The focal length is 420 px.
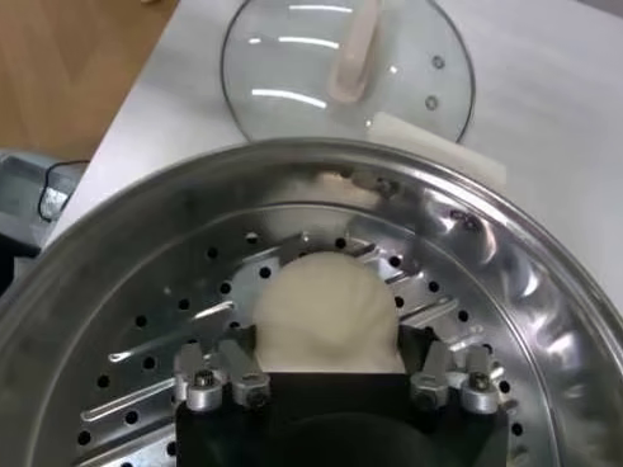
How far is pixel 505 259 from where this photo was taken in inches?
8.57

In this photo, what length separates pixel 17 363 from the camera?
0.178m

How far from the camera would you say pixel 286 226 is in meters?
0.261

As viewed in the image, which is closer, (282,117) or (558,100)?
(282,117)

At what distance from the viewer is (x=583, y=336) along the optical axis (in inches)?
7.79

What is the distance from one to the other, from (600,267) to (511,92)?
0.215m

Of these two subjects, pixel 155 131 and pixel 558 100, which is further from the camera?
pixel 558 100

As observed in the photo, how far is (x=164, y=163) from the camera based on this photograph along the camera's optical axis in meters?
0.414

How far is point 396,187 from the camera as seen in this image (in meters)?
0.241

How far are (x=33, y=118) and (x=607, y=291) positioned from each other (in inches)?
54.45

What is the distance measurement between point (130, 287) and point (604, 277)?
1.476ft

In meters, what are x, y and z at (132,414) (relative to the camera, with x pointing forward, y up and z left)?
(0.249, -0.109, 0.108)

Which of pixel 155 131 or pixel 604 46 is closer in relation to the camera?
pixel 155 131

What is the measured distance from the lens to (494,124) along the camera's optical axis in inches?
18.29

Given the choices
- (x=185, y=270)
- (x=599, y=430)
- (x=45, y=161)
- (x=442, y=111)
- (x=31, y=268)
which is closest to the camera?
(x=31, y=268)

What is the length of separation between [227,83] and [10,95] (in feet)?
3.600

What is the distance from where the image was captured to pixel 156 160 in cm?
41.4

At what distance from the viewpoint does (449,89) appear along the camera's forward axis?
467 mm

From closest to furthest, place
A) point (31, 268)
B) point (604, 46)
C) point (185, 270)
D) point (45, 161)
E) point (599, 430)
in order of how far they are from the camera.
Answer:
point (31, 268) < point (599, 430) < point (185, 270) < point (604, 46) < point (45, 161)

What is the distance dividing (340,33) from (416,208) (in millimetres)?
312

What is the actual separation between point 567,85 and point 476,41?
0.120 metres

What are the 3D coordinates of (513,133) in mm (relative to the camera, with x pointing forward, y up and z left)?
(464, 111, -225)

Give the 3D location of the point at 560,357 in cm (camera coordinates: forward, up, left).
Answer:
(21.2, -6.3, -12.7)
